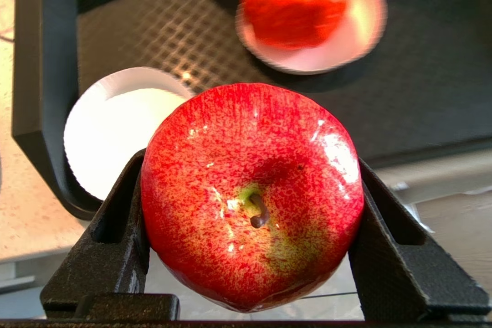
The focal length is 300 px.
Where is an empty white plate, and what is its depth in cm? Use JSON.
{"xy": [110, 127], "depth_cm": 22.7}
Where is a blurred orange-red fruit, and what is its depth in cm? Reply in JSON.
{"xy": [293, 17], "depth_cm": 21.0}
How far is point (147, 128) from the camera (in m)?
0.228
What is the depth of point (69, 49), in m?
0.255
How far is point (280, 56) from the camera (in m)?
0.234
